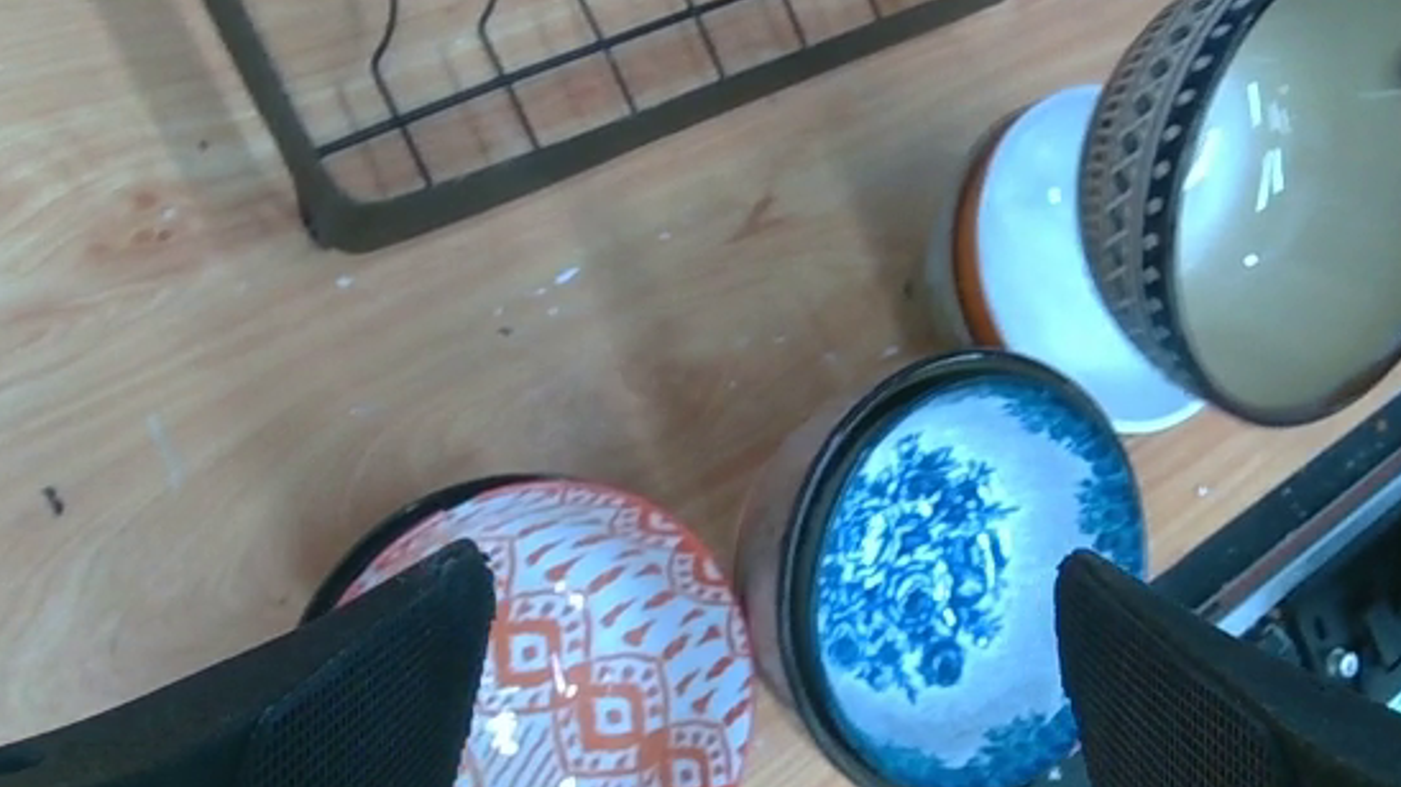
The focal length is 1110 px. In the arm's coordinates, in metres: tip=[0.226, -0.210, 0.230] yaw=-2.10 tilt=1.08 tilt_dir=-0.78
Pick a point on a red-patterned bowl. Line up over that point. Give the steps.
Red-patterned bowl: pixel (614, 698)
Where the gripper would land: (484, 572)
Error right in the picture ≈ 0.031 m
Error up in the picture ≈ -0.035 m
Picture right, in the arm's axes = (cos(yaw), sin(yaw)) = (cos(-2.10), sin(-2.10)) = (-0.505, -0.863)
Picture up, in the arm's axes = (-sin(yaw), cos(yaw)) = (0.863, -0.505)
Move = error right × picture right + error up × picture up = 0.031 × (-0.505, -0.863) + (-0.035) × (0.863, -0.505) = (-0.046, -0.009) m
New position = tip + move = (0.226, -0.210) + (-0.046, -0.009) = (0.180, -0.219) m
Distance to move = √((-0.046)² + (-0.009)²) = 0.047 m
Lined up before the move (within 0.02 m)? 0.047 ≥ 0.02, so no
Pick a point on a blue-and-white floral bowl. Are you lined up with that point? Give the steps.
Blue-and-white floral bowl: pixel (924, 507)
Where the gripper would land: (484, 572)
Error right in the picture ≈ 0.126 m
Error up in the picture ≈ 0.024 m
Picture right, in the arm's axes = (cos(yaw), sin(yaw)) = (cos(-2.10), sin(-2.10)) = (-0.505, -0.863)
Picture up, in the arm's axes = (-sin(yaw), cos(yaw)) = (0.863, -0.505)
Move = error right × picture right + error up × picture up = 0.126 × (-0.505, -0.863) + 0.024 × (0.863, -0.505) = (-0.043, -0.121) m
New position = tip + move = (0.226, -0.210) + (-0.043, -0.121) = (0.183, -0.331) m
Distance to move = √((-0.043)² + (-0.121)²) = 0.128 m
Lined up (within 0.02 m)? 0.128 ≥ 0.02, so no
